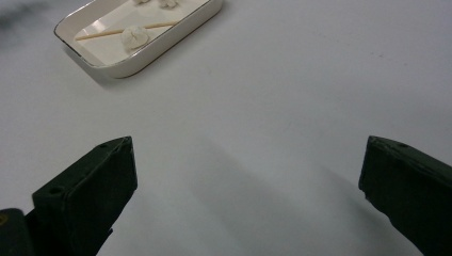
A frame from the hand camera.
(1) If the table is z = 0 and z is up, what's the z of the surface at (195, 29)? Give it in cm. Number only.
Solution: 0.0
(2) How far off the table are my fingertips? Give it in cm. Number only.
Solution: 1.9
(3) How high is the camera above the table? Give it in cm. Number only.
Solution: 11.3
